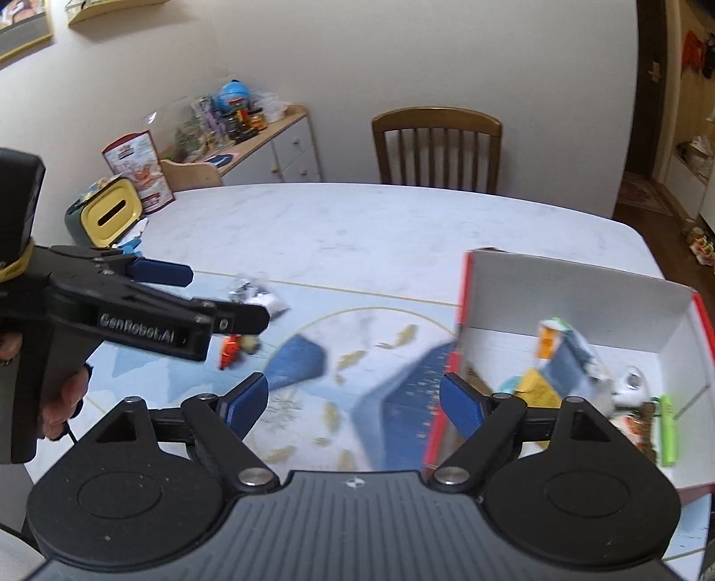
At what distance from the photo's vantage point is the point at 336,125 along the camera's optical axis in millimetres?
1198

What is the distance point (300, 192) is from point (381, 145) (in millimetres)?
546

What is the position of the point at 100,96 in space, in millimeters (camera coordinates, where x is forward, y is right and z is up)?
(635, -755, 602)

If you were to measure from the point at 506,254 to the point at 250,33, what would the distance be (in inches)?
52.42

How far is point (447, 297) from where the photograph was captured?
0.408 m

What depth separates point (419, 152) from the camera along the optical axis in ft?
3.614

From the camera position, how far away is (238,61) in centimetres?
106.5

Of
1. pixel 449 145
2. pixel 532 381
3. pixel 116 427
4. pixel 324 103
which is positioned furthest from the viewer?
pixel 324 103

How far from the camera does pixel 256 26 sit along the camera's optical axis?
0.938 meters

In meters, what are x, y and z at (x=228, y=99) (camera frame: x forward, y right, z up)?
(1.063, -0.488, 0.769)

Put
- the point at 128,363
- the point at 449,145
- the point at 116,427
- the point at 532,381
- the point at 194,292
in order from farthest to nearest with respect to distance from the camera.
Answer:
the point at 449,145 > the point at 194,292 > the point at 128,363 > the point at 532,381 > the point at 116,427

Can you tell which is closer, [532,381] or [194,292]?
[532,381]

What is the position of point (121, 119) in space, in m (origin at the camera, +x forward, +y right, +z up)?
(0.736, -0.722, 0.556)

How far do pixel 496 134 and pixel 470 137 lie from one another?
0.116 meters

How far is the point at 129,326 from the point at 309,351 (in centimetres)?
27.0

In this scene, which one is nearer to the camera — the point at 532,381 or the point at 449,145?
the point at 532,381

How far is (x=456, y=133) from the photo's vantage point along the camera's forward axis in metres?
1.019

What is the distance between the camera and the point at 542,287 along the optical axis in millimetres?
296

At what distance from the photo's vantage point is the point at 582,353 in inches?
9.83

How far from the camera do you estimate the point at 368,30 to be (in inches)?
34.91

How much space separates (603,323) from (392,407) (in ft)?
0.821

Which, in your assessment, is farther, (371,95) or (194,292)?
(371,95)

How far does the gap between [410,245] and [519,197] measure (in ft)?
3.096
